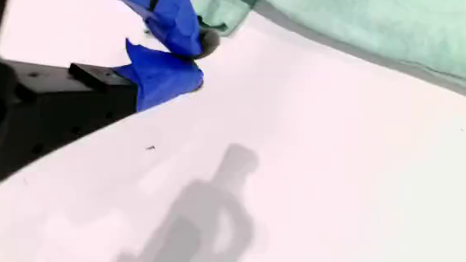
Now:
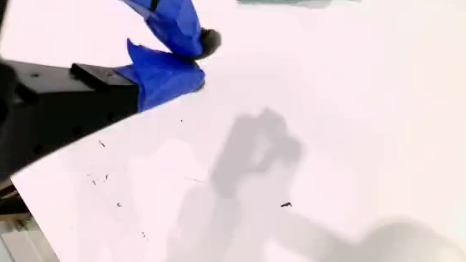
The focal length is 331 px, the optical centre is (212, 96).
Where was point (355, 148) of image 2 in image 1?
[203, 95]
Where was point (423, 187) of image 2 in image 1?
[236, 120]
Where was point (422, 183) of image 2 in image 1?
[236, 117]
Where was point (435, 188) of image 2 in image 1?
[242, 121]
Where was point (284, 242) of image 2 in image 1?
[138, 165]
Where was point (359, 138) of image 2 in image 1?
[207, 88]
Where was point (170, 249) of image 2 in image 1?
[52, 177]
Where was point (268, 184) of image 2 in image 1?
[140, 123]
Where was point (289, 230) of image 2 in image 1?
[144, 156]
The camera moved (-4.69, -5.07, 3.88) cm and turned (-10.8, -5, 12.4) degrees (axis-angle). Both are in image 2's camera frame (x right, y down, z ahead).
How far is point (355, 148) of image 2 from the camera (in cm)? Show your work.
Match in image 1: (203, 95)
Lens distortion: small
With the camera's turn undone = (203, 95) rotated by (10.8, 5, -12.4) degrees = (225, 31)
Shift in x = 225 - 355 = -130 px
Pixels from centre = 225 - 212 = 13 px
Depth = (focal length * move right - pixels from centre * move ahead) / shift = (331 * (-4.69) - 13 * 3.88) / (-130) = (-1552.39 - 50.44) / (-130) = -1602.83 / (-130) = 12.3 cm
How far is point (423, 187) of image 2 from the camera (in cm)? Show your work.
Match in image 1: (236, 120)
Lens distortion: small
With the camera's turn undone = (236, 120) rotated by (10.8, 5, -12.4) degrees = (263, 49)
Shift in x = 263 - 423 = -160 px
Pixels from centre = 263 - 212 = 51 px
Depth = (focal length * move right - pixels from centre * move ahead) / shift = (331 * (-4.69) - 51 * 3.88) / (-160) = (-1552.39 - 197.88) / (-160) = -1750.27 / (-160) = 10.9 cm
